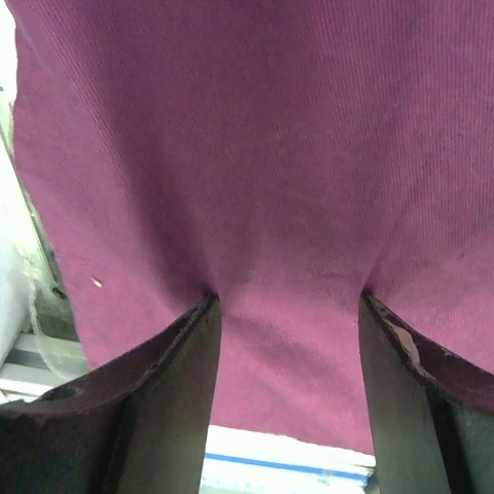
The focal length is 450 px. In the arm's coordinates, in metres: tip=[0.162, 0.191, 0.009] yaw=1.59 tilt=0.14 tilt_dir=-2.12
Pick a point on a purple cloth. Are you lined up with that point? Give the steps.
Purple cloth: pixel (452, 154)
Spot straight below the gripper: (291, 284)
Error right in the picture ≈ 0.042 m
Error up in the picture ≈ 0.054 m
Picture right, in the arm's axes = (cos(yaw), sin(yaw)) = (cos(1.59), sin(1.59)) = (-0.019, 1.000)
Picture up, in the arm's axes = (-sin(yaw), cos(yaw)) = (-1.000, -0.019)
Move = error right * picture right + error up * picture up = 0.042 * (-0.019, 1.000) + 0.054 * (-1.000, -0.019) = (-0.055, 0.041) m
Goal = tip + move = (0.162, 0.191) + (-0.055, 0.041) = (0.107, 0.232) m
Length of the move = sqrt((-0.055)^2 + 0.041^2) = 0.069 m
Lined up (within 0.02 m)? 0.069 >= 0.02, so no
